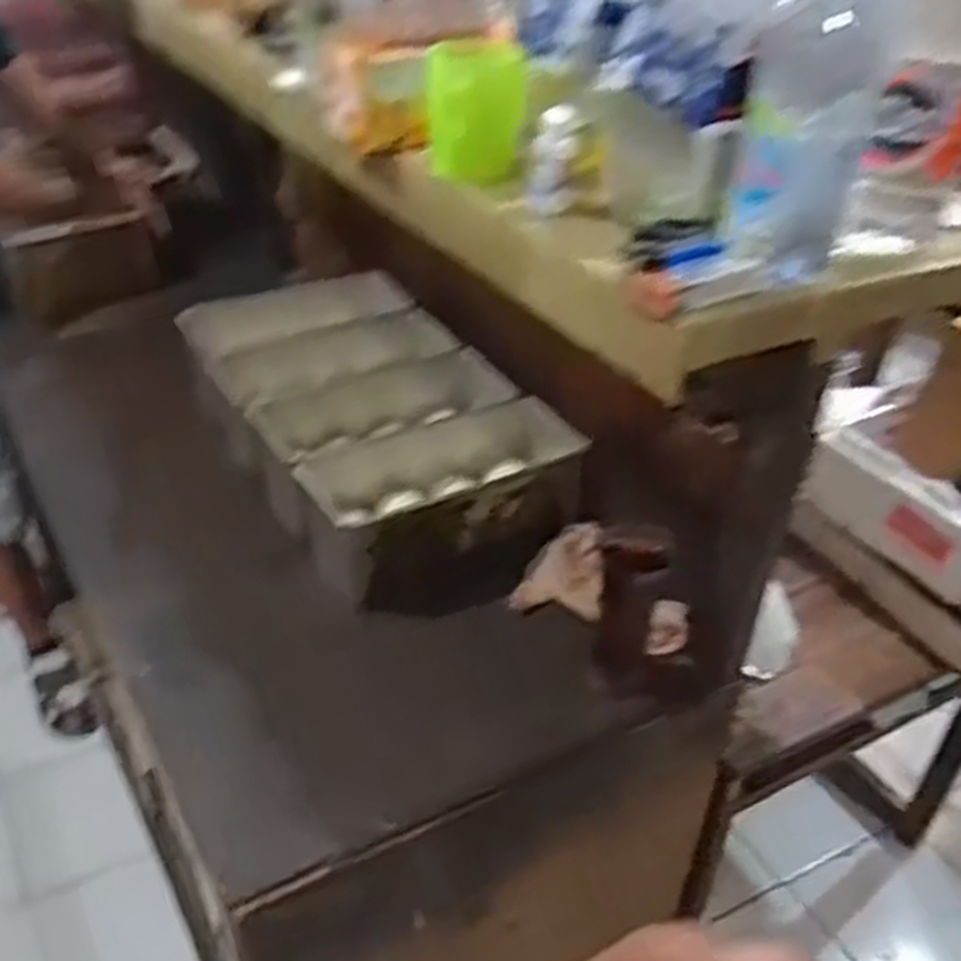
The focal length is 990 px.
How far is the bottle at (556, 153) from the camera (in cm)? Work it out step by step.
Edge pixels: (560, 103), (549, 215)
Actual size ≈ 9.7 cm
Size in pixels = √((560 - 549)² + (215 - 103)²) = 113 px
Distance = focal length × actual size / size in pixels = 990 × 9.7 / 113 = 85.0 cm
